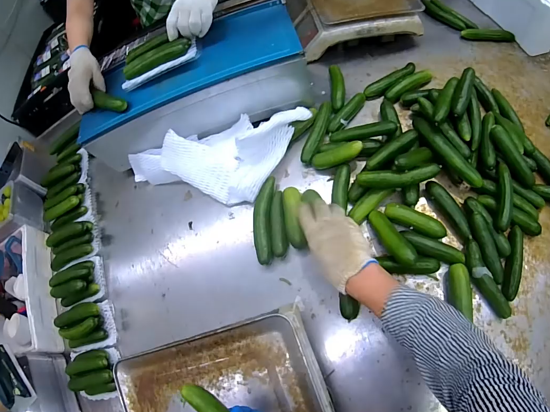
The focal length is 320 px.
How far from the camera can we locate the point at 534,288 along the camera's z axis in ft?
1.440

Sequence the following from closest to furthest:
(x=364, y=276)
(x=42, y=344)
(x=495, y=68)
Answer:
(x=364, y=276), (x=42, y=344), (x=495, y=68)

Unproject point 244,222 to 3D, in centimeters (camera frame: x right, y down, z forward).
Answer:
(-5.9, 3.2, 62.6)

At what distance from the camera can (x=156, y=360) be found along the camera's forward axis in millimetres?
454

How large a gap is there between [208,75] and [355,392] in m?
0.615

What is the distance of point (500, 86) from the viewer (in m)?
0.596

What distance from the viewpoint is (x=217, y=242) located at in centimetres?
61.9

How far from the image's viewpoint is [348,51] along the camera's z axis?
28.21 inches

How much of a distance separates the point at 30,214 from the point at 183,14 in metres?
0.658

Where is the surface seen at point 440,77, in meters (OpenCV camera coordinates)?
(0.372, -0.305, 0.632)

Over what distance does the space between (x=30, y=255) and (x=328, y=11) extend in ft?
3.040

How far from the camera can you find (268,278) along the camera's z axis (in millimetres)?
573

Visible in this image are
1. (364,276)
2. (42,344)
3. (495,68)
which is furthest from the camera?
(495,68)

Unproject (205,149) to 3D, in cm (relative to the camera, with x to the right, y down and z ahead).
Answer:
(-13.8, -11.2, 62.5)

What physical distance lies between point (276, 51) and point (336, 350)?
52.7cm

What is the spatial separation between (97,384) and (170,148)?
0.515m

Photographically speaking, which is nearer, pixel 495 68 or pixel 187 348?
pixel 187 348

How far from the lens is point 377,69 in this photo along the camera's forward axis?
69.0 centimetres

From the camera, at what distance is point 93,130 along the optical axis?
1.943 ft

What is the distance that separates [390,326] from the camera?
37.4 cm

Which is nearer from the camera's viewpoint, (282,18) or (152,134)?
(282,18)

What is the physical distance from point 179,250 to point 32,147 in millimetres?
815
